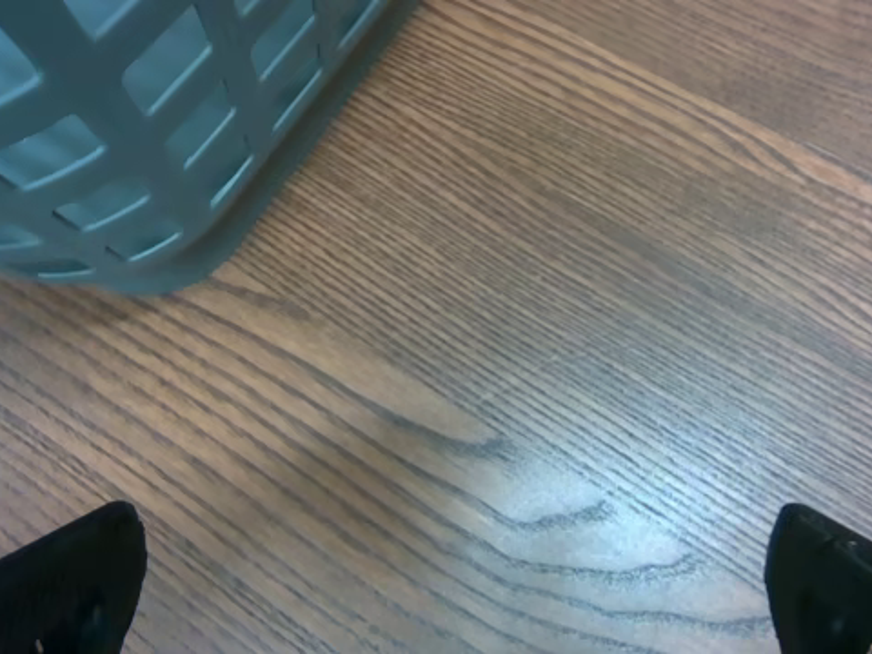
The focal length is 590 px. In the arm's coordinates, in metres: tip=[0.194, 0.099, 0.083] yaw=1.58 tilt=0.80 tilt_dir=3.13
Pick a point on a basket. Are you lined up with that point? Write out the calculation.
Basket: pixel (100, 182)
Going straight down, the gripper lands at: (438, 537)
Offset right in the picture ≈ -0.073 m
Offset up in the picture ≈ 0.071 m
Picture right, in the arm's axes = (cos(yaw), sin(yaw)) = (cos(1.58), sin(1.58)) = (-0.009, 1.000)
Picture up, in the arm's axes = (-sin(yaw), cos(yaw)) = (-1.000, -0.009)
Move = offset right · picture right + offset up · picture up = -0.073 · (-0.009, 1.000) + 0.071 · (-1.000, -0.009) = (-0.070, -0.074) m
Goal = tip + move = (0.194, 0.099) + (-0.070, -0.074) = (0.124, 0.025) m
Distance to move = √((-0.070)² + (-0.074)²) = 0.102 m
Lined up (within 0.02 m)? 0.102 ≥ 0.02, so no
